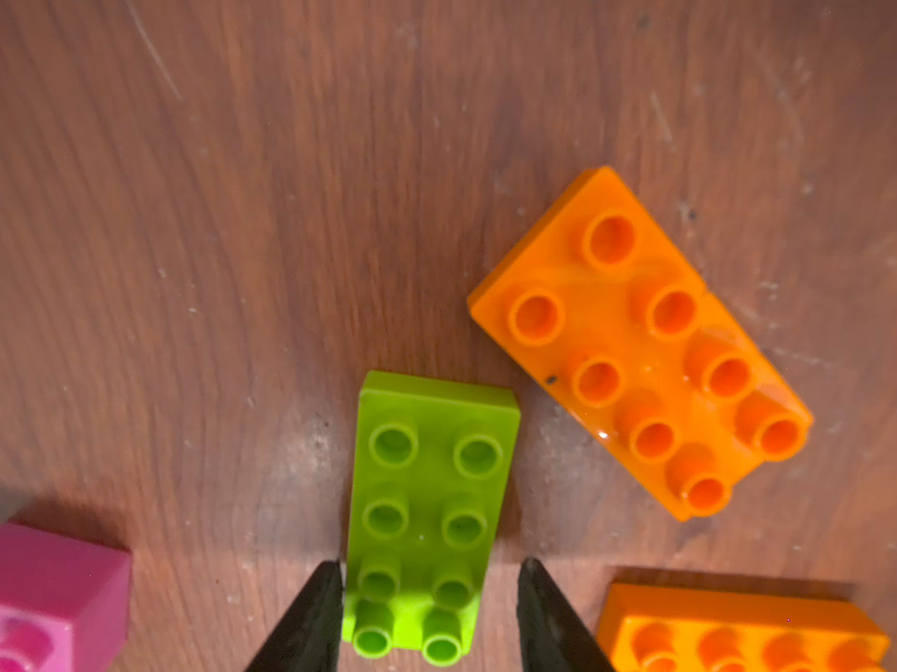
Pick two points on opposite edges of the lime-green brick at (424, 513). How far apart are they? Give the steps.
True span ≈ 6.0 cm
Edge pixels: (406, 648), (443, 380)
Apparent span = √((443 - 406)² + (648 - 380)²) = 271 px
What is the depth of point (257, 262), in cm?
8.0
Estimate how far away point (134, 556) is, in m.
0.102
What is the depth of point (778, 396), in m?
0.078
